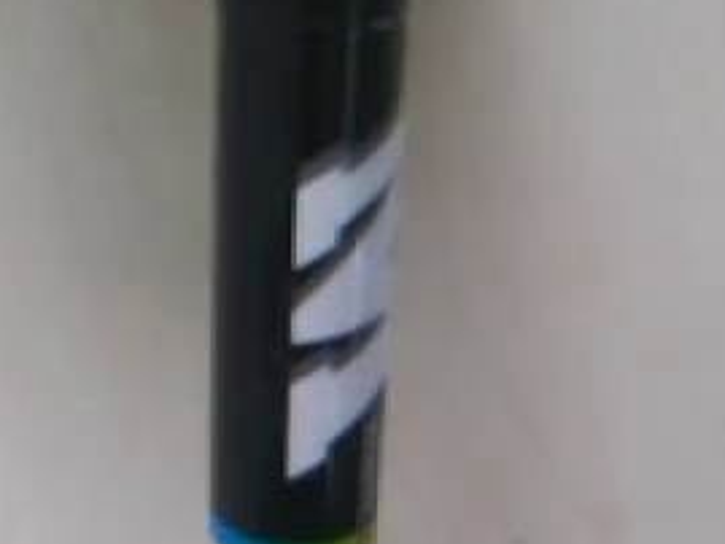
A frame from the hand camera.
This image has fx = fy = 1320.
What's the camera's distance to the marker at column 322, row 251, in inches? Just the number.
3.6
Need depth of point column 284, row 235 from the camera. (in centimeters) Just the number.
9.2
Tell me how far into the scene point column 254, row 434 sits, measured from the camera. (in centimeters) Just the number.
9.7
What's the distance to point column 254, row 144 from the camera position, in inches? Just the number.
3.6
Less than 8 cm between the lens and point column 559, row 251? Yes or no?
no
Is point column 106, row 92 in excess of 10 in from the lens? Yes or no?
no
